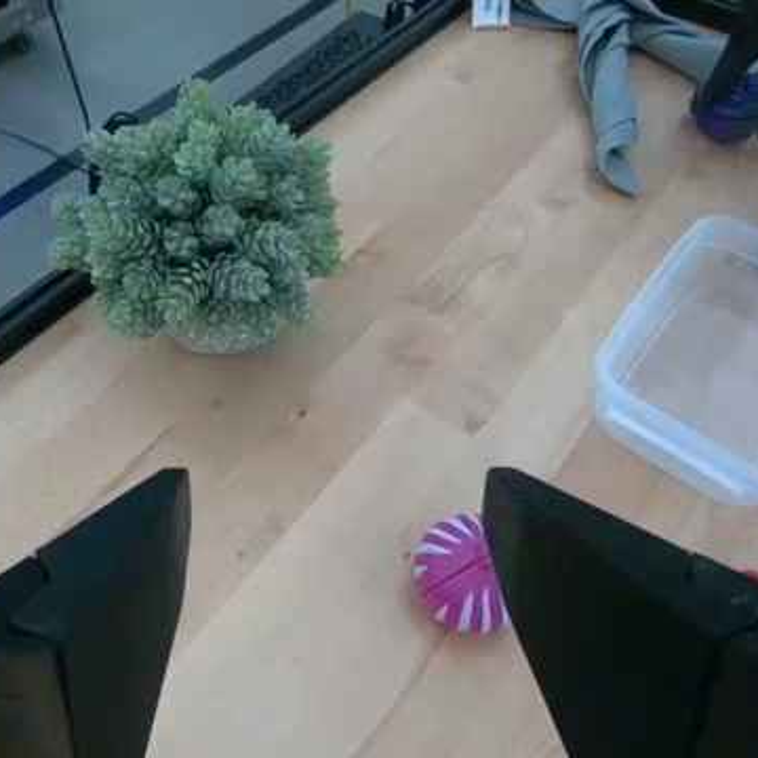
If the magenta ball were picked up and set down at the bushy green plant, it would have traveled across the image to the left.
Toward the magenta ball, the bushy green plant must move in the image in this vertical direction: down.
